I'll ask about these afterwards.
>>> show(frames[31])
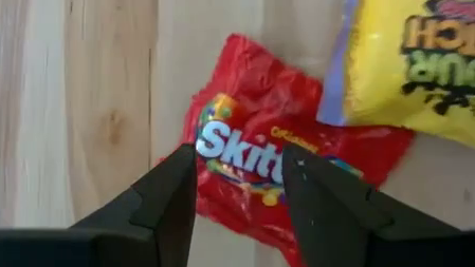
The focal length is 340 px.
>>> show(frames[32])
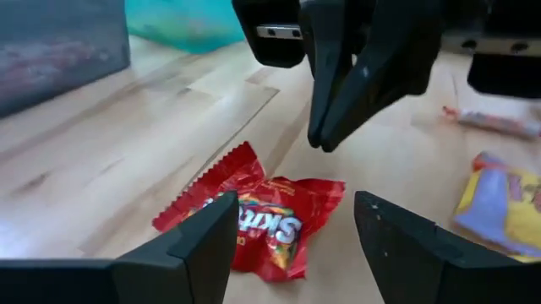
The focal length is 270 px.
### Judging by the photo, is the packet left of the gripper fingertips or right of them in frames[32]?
Right

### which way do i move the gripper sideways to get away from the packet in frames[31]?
Left

